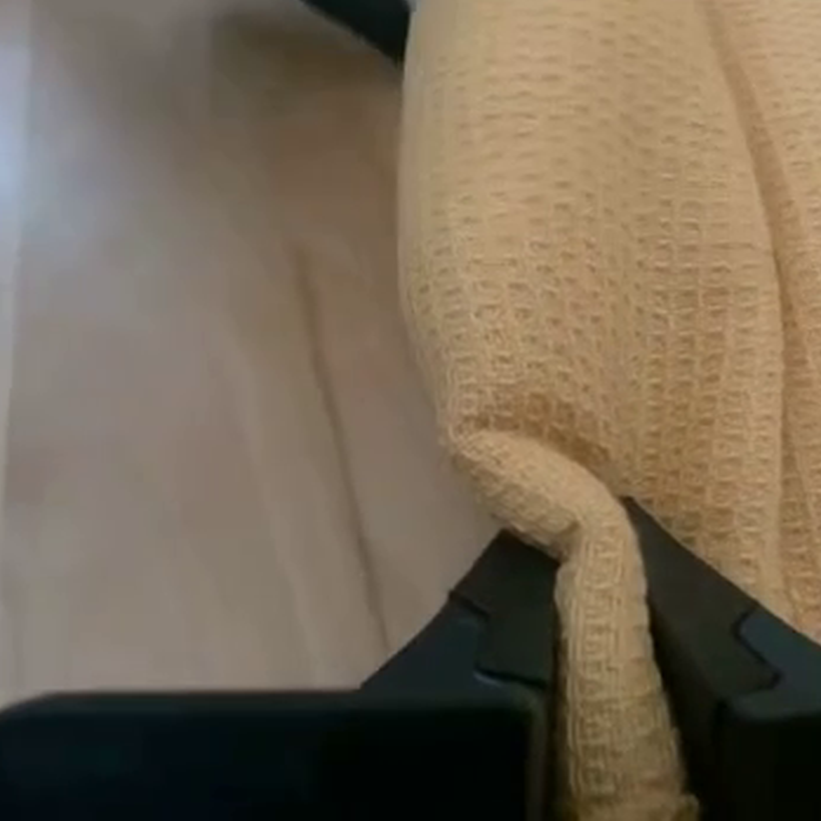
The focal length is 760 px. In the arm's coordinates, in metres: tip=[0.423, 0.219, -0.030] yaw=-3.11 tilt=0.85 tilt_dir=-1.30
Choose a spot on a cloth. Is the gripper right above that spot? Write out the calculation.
Cloth: at (593, 565)
Spot straight below the gripper: (587, 531)
Gap right in the image ≈ 0.006 m
Gap up in the image ≈ -0.011 m
Image right, in the arm's axes = (cos(yaw), sin(yaw)) = (cos(-3.11), sin(-3.11)) = (-1.000, -0.032)
Image up, in the arm's axes = (-sin(yaw), cos(yaw)) = (0.032, -1.000)
Move = gap right × image right + gap up × image up = 0.006 × (-1.000, -0.032) + (-0.011) × (0.032, -1.000) = (-0.006, 0.011) m
Goal = tip + move = (0.423, 0.219) + (-0.006, 0.011) = (0.417, 0.230) m
Distance to move = √((-0.006)² + 0.011²) = 0.013 m
Lined up (within 0.02 m)? 0.013 < 0.02, so yes
